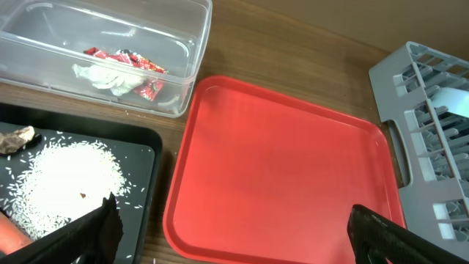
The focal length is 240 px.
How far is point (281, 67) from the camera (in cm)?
51.5
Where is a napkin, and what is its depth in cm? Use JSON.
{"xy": [102, 73], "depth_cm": 32.3}
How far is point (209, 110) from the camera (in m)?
0.41
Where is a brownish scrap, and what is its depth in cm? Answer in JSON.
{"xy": [15, 139], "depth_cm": 29.5}
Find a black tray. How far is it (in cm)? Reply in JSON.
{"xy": [146, 158], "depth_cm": 34.7}
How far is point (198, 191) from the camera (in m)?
0.35
